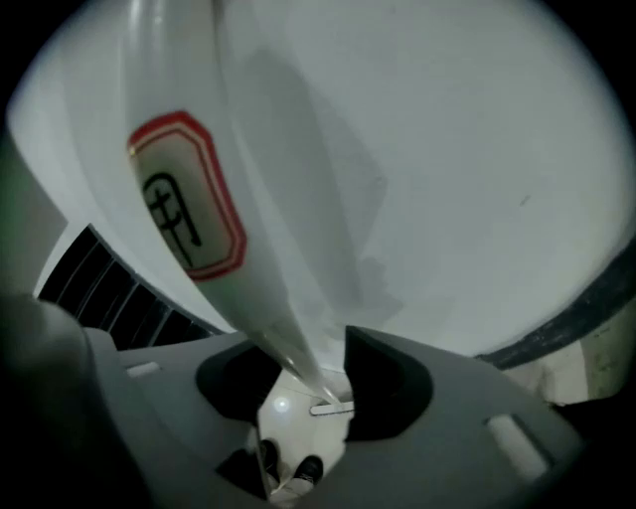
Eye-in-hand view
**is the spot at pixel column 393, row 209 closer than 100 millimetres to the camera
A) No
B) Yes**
B

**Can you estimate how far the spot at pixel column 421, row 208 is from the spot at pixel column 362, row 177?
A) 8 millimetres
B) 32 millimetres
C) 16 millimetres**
B

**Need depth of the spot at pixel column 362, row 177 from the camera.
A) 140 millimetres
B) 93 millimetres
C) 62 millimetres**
C

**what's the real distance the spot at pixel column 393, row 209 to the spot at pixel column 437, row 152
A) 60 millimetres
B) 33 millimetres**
B

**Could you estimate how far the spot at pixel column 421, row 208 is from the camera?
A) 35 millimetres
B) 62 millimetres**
B

